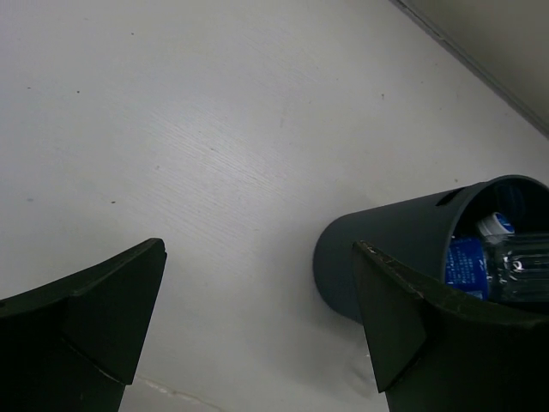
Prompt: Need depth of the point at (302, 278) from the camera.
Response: 18.9 inches

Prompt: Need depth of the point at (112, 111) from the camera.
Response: 16.2 inches

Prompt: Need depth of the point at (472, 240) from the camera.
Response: 12.6 inches

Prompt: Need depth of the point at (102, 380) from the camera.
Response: 3.8 inches

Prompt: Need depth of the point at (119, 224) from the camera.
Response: 16.0 inches

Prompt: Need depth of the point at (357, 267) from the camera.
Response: 5.5 inches

